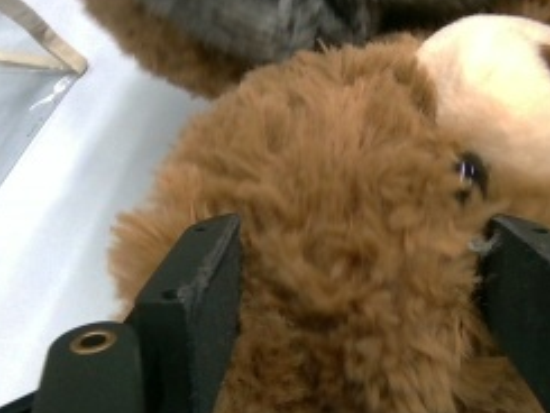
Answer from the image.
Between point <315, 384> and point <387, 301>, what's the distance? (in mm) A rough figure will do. 20 mm
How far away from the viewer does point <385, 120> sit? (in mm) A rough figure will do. 97 mm
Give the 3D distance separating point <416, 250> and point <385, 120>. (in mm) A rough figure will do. 27 mm
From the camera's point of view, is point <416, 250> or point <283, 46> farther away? Point <283, 46>
